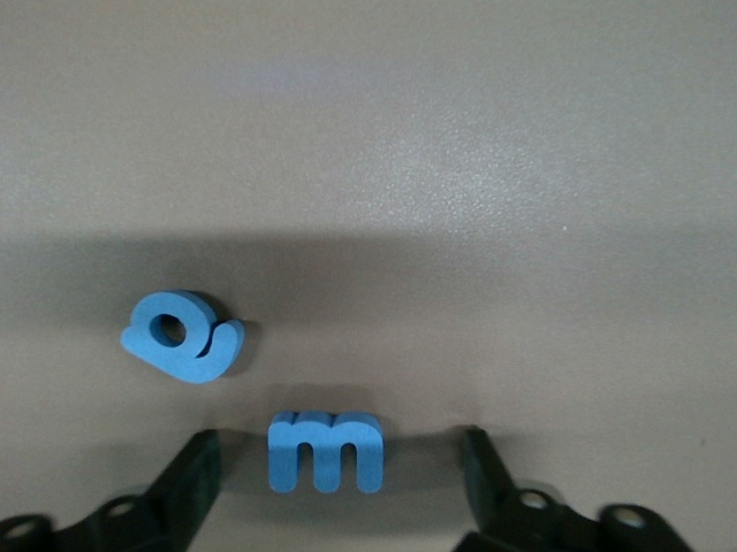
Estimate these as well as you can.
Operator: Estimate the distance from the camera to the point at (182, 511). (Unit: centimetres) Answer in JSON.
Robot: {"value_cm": 12.2}
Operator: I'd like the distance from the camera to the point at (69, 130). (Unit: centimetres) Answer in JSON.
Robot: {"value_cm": 13.2}
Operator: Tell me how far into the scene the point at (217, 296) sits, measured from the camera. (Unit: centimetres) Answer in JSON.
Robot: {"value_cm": 13.9}
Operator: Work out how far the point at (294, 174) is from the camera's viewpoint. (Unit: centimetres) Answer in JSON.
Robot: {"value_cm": 13.5}
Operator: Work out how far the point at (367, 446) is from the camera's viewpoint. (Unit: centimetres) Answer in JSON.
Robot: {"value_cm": 13.7}
